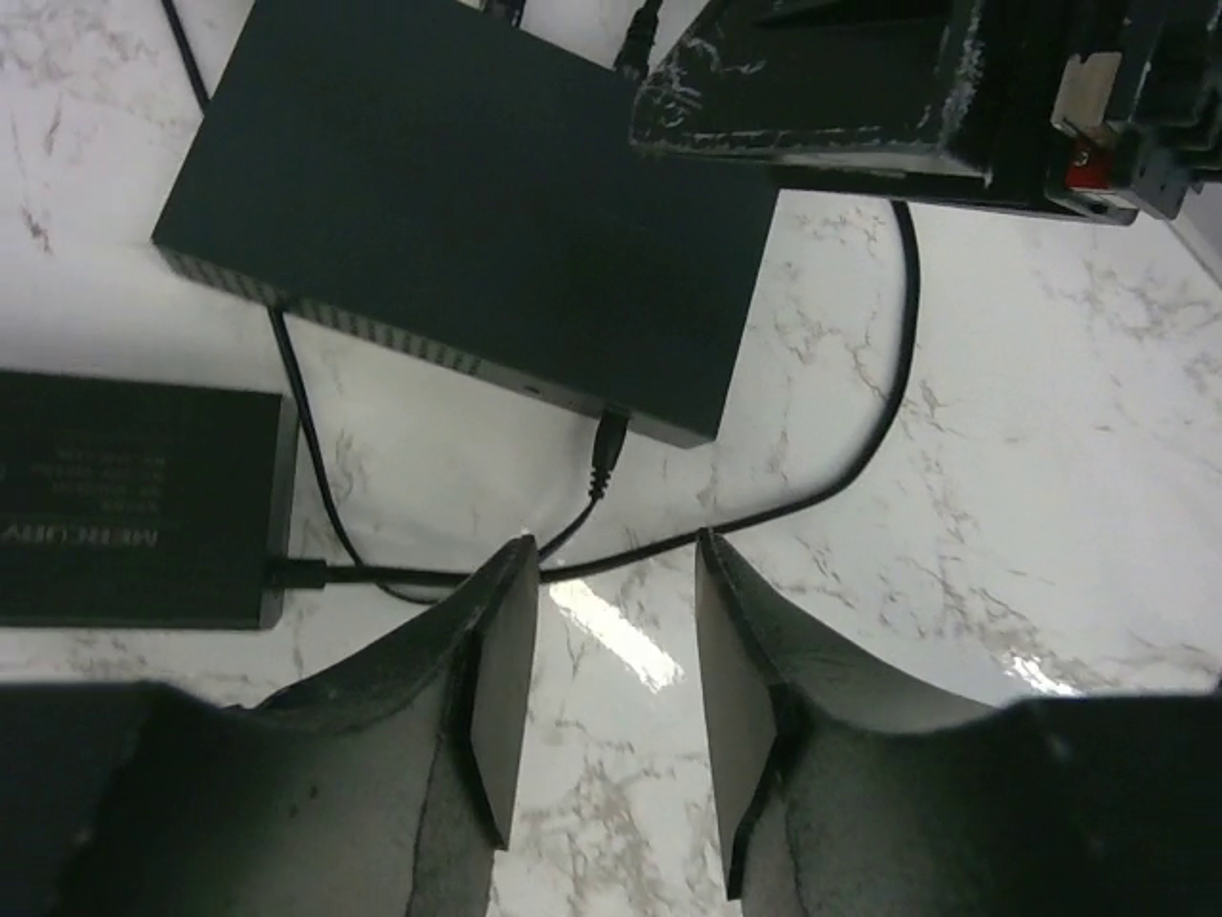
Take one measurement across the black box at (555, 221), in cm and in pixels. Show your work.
True span ≈ 15.7 cm
Edge pixels: (213, 100), (751, 291)
Span in the image = √((751 − 213)² + (291 − 100)²) = 571 px
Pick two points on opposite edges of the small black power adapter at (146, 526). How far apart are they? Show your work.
True span ≈ 5.6 cm
Edge pixels: (145, 627), (149, 384)
Span in the image = √((149 − 145)² + (627 − 384)²) = 243 px
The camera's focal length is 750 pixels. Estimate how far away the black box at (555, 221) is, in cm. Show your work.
Depth = focal length × true span / span in the image = 750 × 15.7 / 571 = 20.6 cm
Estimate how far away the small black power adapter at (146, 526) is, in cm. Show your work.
Depth = focal length × true span / span in the image = 750 × 5.6 / 243 = 17.3 cm
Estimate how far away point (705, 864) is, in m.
0.23
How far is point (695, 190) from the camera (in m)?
0.23
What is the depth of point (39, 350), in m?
0.20
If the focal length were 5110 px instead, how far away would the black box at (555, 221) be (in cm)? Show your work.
Depth = focal length × true span / span in the image = 5110 × 15.7 / 571 = 140.5 cm
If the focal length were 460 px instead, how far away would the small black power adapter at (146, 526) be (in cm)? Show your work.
Depth = focal length × true span / span in the image = 460 × 5.6 / 243 = 10.6 cm
